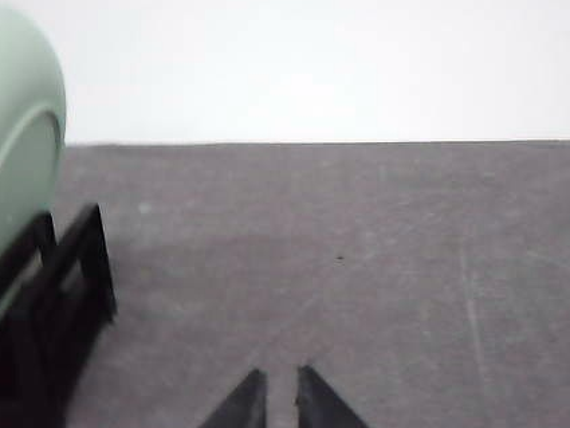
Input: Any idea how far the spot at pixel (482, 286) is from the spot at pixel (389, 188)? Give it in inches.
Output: Close to 7 inches.
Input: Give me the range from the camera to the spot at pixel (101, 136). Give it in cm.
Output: Maybe 72 centimeters.
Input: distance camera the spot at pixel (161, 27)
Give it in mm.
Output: Its depth is about 671 millimeters.
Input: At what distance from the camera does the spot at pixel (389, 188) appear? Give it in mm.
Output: Roughly 600 millimeters from the viewpoint.
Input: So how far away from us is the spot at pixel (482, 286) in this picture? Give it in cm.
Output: The spot at pixel (482, 286) sits about 43 centimeters away.
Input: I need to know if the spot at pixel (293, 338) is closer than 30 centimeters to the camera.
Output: Nope.
